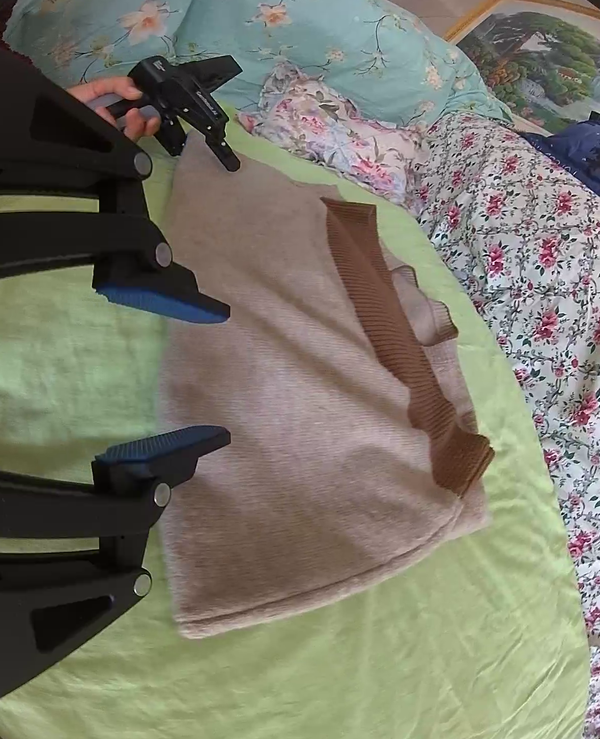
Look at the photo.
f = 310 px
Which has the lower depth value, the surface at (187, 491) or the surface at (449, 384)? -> the surface at (187, 491)
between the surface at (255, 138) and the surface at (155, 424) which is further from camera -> the surface at (255, 138)
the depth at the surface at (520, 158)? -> 38.7 centimeters
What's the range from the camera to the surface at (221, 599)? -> 9.8 centimeters
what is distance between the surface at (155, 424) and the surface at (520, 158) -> 70.3 centimeters
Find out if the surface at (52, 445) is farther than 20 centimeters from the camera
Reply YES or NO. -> NO
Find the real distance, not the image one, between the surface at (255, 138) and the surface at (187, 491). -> 64.4 centimeters
